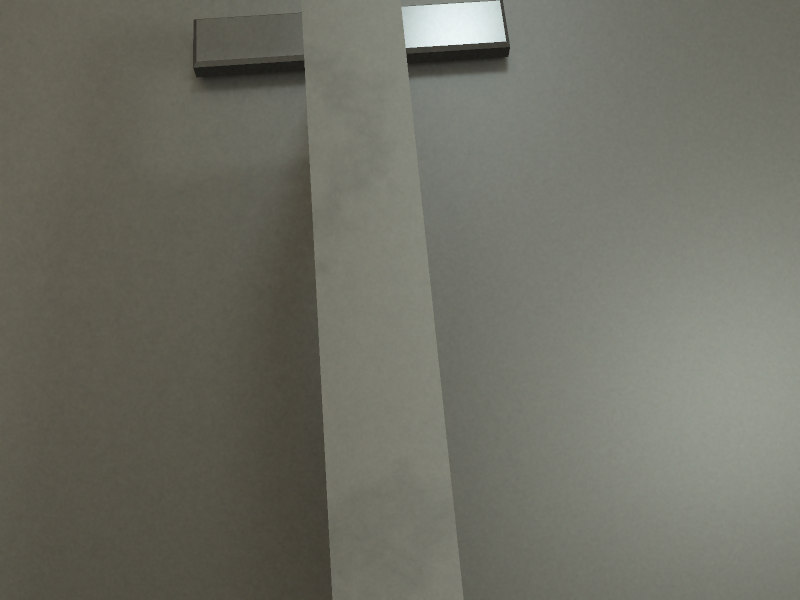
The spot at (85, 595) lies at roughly 35.5 cm from the camera.
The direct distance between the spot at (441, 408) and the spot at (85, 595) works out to 22.3 cm.
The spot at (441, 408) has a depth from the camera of 20.6 cm.
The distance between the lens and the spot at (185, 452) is 37.7 cm.
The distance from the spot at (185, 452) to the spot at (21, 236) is 13.4 cm.
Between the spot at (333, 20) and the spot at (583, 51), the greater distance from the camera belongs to the spot at (583, 51).
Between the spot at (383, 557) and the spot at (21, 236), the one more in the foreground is the spot at (383, 557).
